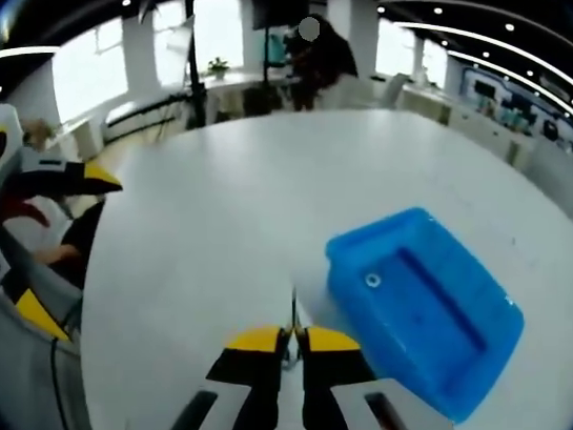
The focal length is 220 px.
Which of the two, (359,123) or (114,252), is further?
(359,123)

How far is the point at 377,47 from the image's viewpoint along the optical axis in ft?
9.19

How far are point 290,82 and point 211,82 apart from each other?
84.8 centimetres

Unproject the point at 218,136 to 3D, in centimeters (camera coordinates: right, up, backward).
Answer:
(-17.0, 19.5, -51.0)

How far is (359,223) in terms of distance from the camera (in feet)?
0.87

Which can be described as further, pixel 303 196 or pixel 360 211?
pixel 303 196

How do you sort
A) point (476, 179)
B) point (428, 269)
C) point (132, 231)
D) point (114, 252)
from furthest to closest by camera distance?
point (476, 179) > point (132, 231) > point (114, 252) > point (428, 269)

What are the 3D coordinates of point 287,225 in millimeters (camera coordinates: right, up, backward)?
(1, -12, -263)

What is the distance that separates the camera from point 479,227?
0.830 feet

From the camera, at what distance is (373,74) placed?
3.13 m

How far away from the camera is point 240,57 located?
308.9 centimetres

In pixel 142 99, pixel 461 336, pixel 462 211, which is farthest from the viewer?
pixel 142 99

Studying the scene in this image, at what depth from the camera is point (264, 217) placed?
0.902 feet

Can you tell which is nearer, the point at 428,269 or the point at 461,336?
the point at 461,336

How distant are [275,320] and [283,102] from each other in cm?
227.5

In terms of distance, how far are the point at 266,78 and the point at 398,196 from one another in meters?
1.62

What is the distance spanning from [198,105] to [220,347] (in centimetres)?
77.5

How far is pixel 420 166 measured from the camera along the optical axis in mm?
396

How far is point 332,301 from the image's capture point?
0.19 m

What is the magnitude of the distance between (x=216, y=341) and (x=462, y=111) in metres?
2.68

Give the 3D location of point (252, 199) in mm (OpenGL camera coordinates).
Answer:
(-46, 22, -304)

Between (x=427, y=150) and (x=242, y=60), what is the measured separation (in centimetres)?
384.2

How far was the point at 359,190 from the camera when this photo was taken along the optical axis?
32.0 centimetres
